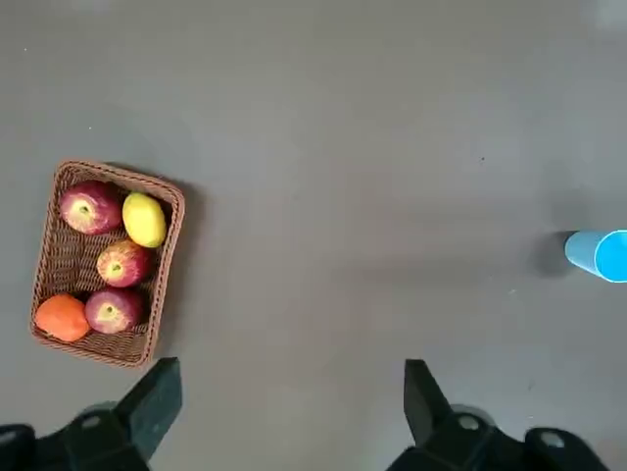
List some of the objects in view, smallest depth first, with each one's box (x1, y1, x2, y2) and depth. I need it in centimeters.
blue cup: [565, 230, 627, 283], 53.8 cm
red apple: [60, 181, 122, 235], 54.7 cm
yellow lemon: [122, 192, 167, 248], 56.3 cm
red apple: [97, 240, 151, 288], 56.8 cm
orange fruit: [34, 293, 89, 342], 56.9 cm
red apple: [85, 288, 143, 334], 57.4 cm
brown wicker basket: [30, 161, 184, 367], 60.9 cm

